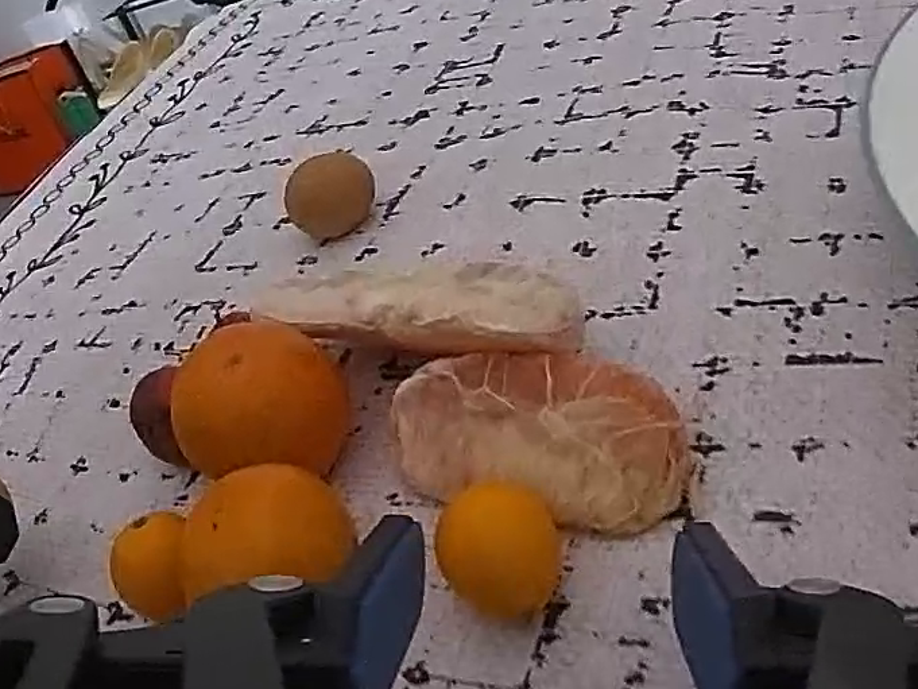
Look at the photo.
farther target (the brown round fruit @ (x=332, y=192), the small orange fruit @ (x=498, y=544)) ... The brown round fruit.
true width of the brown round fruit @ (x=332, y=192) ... 1 inch.
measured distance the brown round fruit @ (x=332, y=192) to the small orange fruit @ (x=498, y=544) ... 6 inches.
